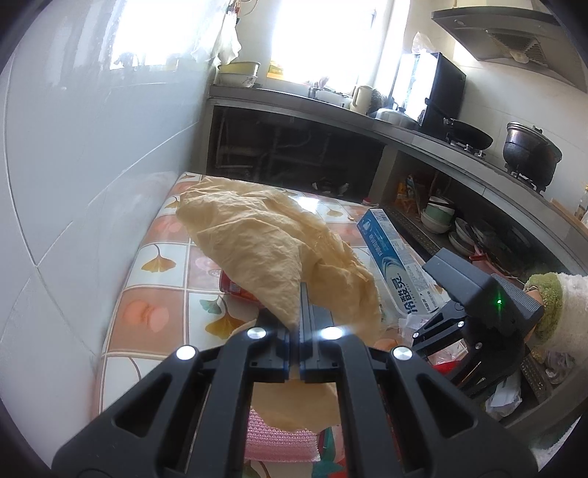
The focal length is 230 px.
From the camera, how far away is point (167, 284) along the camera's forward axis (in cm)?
26.6

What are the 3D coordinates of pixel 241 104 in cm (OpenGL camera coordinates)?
(-28.5, 70.0, -104.3)

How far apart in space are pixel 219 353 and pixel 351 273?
95 mm

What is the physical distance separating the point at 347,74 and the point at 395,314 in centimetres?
194.5

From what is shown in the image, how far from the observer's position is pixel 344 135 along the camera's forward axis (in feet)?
4.964

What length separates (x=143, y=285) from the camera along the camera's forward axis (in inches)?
9.76

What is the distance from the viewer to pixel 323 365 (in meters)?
0.067

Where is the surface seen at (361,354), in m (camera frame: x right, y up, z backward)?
(0.022, -0.040, -0.066)

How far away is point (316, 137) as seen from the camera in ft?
4.971

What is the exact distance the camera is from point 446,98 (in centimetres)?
100.9

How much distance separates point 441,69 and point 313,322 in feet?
5.371

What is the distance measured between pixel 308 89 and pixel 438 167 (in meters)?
1.231

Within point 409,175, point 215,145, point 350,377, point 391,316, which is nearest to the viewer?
point 350,377

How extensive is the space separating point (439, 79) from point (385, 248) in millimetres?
1386

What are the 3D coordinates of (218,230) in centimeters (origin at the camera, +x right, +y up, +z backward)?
(-4.2, 0.3, -11.9)

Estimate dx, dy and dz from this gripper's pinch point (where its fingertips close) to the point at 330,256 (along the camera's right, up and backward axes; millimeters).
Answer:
(23, 22, -10)

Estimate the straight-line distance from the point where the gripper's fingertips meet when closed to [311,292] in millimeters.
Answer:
11

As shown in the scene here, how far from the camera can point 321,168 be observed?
5.405ft

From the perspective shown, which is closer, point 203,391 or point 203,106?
point 203,391

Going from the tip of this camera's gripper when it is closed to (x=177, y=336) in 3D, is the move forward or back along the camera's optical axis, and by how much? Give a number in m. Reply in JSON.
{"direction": "forward", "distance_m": 0.079}

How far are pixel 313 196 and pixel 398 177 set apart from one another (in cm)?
75.1

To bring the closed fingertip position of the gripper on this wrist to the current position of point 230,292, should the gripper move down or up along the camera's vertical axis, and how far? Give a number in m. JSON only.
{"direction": "down", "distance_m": 0.035}

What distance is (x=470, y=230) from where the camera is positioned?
76.1cm

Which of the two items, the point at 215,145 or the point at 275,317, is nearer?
the point at 275,317

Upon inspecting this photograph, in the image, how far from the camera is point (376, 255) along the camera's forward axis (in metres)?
0.366

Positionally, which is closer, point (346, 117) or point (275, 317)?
point (275, 317)

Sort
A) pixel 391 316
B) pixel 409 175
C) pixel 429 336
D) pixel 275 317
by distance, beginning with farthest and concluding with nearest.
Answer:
1. pixel 409 175
2. pixel 391 316
3. pixel 429 336
4. pixel 275 317
